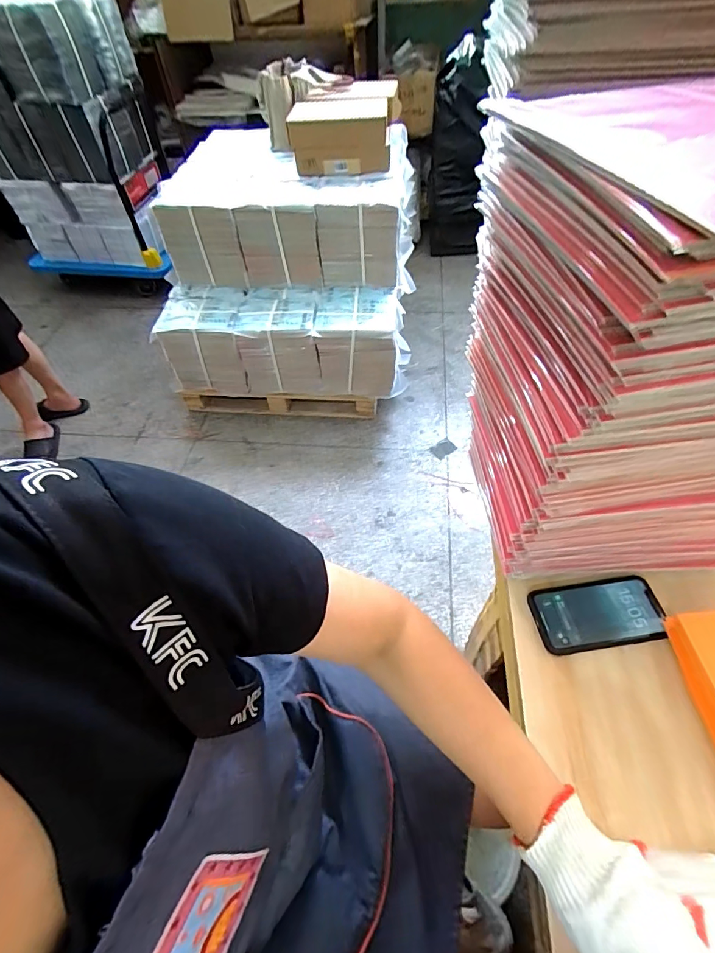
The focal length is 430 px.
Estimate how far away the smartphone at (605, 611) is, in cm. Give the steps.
Edges: (536, 625), (660, 605)
True span parallel to the image plane ≈ 15.0 cm
Apparent span = √((660 − 536)² + (625 − 605)²) = 126 px
Depth = focal length × true span ÷ apparent span = 430 × 15.0 ÷ 126 = 51.2 cm
